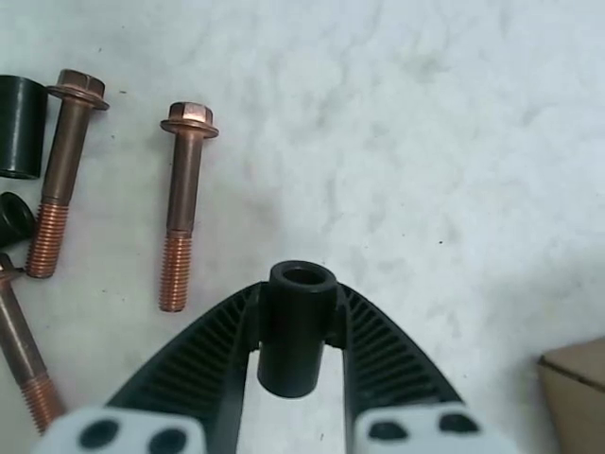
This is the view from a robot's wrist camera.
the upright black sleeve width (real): 0.020 metres
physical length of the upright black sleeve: 0.040 metres
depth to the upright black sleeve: 0.117 metres
